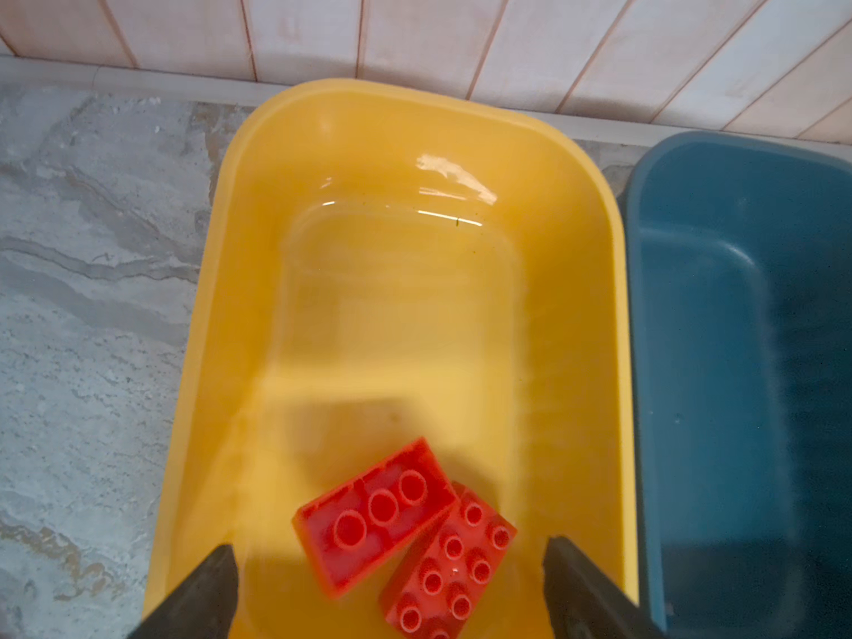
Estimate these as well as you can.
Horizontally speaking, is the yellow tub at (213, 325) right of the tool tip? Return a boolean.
False
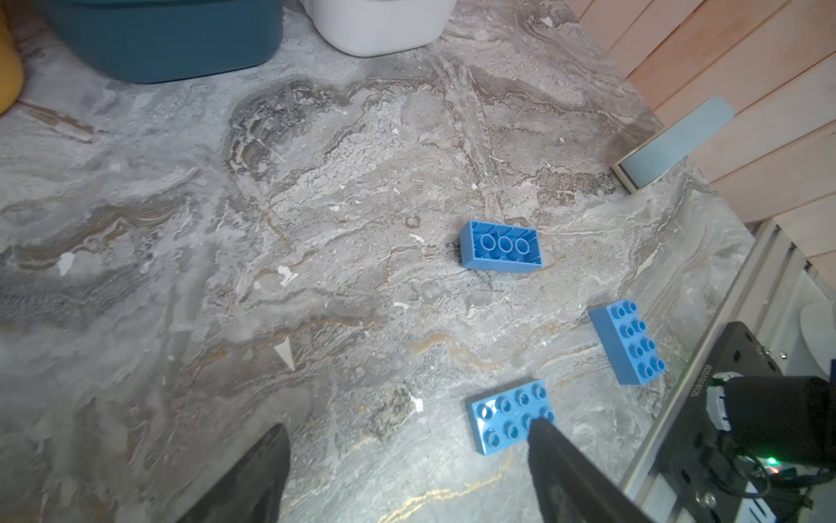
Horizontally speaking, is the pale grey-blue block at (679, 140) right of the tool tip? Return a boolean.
True
